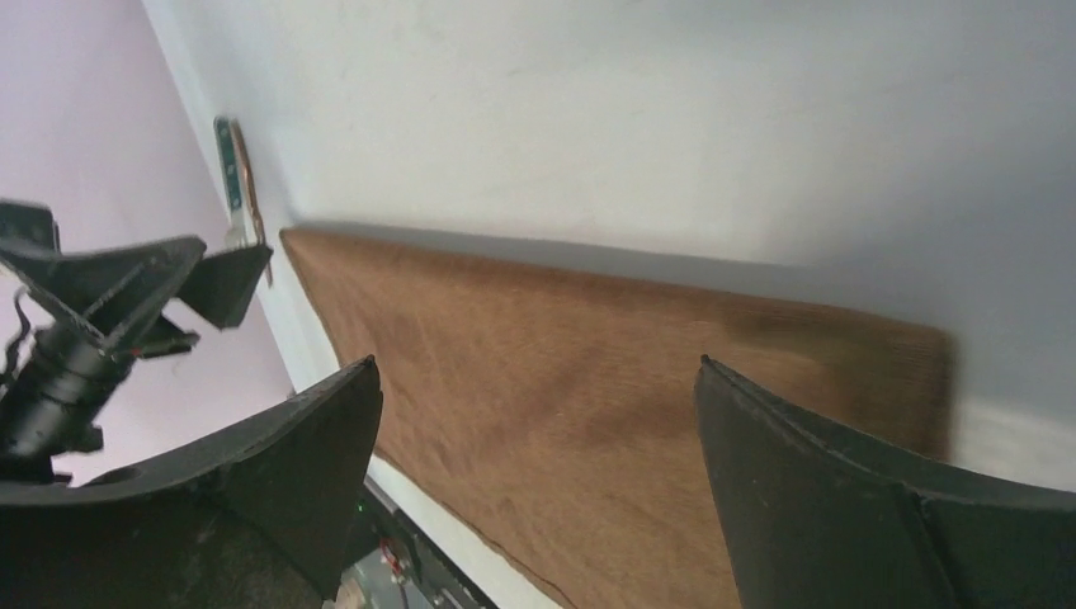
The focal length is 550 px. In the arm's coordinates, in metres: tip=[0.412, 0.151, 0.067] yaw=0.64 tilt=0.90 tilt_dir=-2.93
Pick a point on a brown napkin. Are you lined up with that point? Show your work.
Brown napkin: pixel (539, 358)
Where the gripper would land if lowered vertically: (656, 300)
Gap right in the image ≈ -0.060 m
Gap up in the image ≈ -0.059 m
Image right, in the arm's axes = (cos(yaw), sin(yaw)) = (cos(0.64), sin(0.64)) = (0.802, 0.597)
Image up, in the arm's axes = (-sin(yaw), cos(yaw)) = (-0.597, 0.802)
Move = gap right × image right + gap up × image up = -0.060 × (0.802, 0.597) + (-0.059) × (-0.597, 0.802) = (-0.013, -0.083) m
New position = tip + move = (0.412, 0.151) + (-0.013, -0.083) = (0.399, 0.068) m
Distance to move = √((-0.013)² + (-0.083)²) = 0.084 m
Lined up (within 0.02 m)? 0.084 ≥ 0.02, so no
